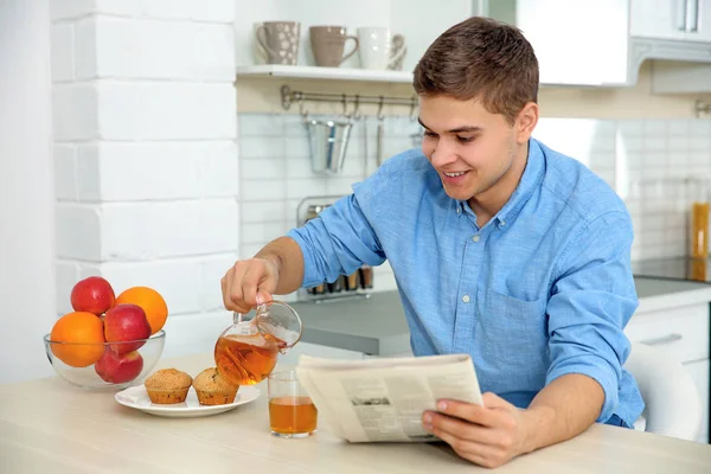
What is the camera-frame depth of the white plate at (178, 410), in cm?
201.9
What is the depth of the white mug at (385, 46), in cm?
324.5
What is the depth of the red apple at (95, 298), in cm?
216.4
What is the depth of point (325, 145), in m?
3.318
